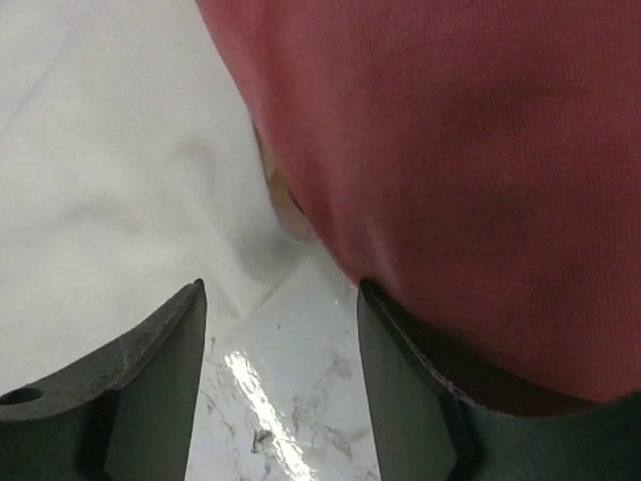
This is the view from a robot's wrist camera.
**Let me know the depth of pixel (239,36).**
Around 123 millimetres.

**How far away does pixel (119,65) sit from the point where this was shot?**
Around 200 millimetres.

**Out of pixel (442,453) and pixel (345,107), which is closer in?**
Pixel (442,453).

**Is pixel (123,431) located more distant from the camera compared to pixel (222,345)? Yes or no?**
No.

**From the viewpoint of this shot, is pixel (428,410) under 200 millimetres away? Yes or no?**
Yes.

